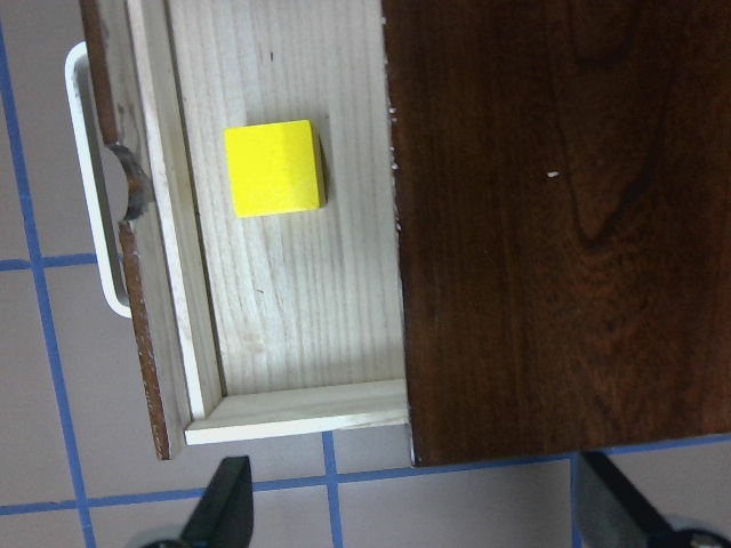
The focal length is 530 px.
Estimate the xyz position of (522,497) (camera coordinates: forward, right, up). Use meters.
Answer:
(0.547, 0.152, -0.230)

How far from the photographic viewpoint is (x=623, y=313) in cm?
28.6

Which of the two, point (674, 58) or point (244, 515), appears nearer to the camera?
point (244, 515)

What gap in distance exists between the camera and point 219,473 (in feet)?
0.433

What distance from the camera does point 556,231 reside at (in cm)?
27.7

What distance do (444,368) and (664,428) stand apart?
0.131 metres

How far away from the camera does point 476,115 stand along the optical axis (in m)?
0.265

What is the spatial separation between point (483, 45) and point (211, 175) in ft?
0.625

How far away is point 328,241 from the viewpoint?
1.193 ft

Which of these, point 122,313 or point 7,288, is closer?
point 122,313

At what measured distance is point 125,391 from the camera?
509 mm

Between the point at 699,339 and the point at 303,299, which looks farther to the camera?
the point at 303,299

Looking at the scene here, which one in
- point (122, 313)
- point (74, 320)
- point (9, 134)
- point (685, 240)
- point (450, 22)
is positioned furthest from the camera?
point (74, 320)

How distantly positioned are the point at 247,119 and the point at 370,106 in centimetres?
8.0

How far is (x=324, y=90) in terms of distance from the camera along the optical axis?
1.120 ft

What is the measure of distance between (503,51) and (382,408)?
21.4 cm

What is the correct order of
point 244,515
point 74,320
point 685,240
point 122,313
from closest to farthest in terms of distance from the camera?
point 244,515 < point 685,240 < point 122,313 < point 74,320

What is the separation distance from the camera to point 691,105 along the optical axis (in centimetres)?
26.9

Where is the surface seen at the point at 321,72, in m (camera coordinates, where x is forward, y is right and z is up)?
(0.339, -0.034, 0.128)

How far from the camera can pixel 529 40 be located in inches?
10.23

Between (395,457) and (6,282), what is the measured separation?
1.306 feet

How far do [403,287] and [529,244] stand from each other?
0.226 ft

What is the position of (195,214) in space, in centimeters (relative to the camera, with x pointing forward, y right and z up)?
(35.7, -12.0, 4.0)
